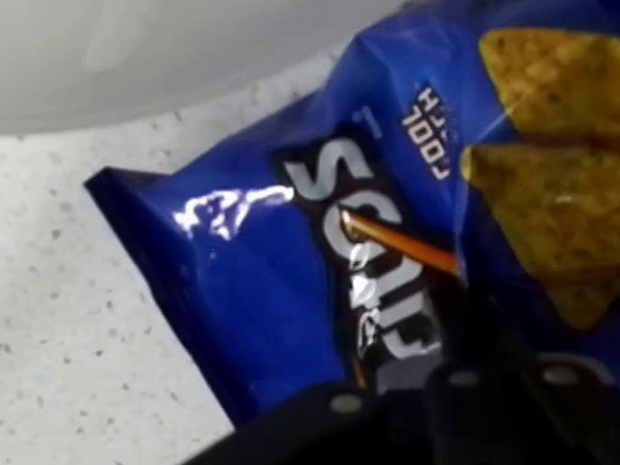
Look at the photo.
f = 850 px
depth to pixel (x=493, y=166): 0.147 metres.
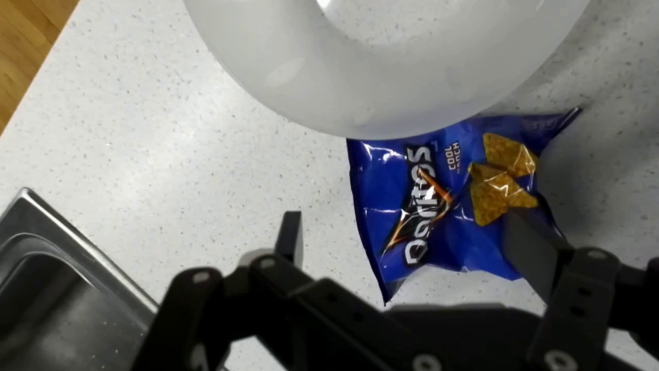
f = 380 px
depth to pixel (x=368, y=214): 0.279 metres.
